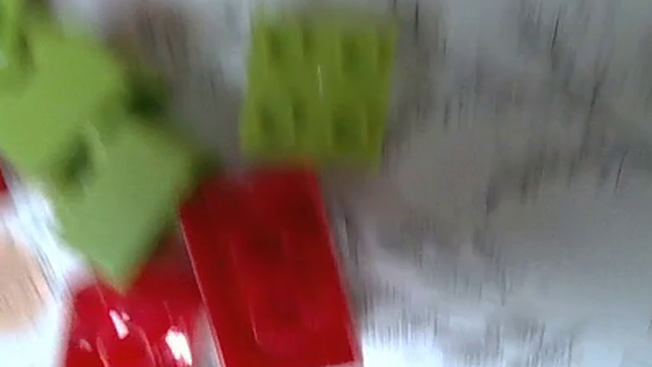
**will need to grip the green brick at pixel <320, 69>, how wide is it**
That'd be about 30 mm.

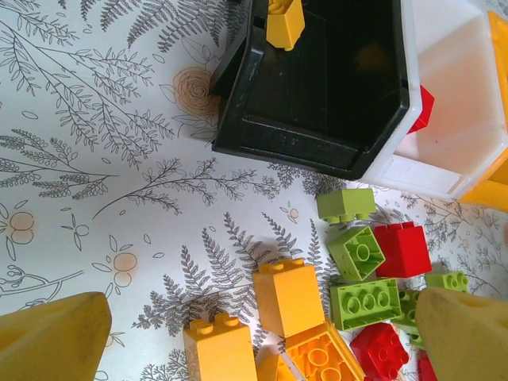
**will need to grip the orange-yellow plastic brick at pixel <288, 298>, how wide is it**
That'd be about 41 mm.

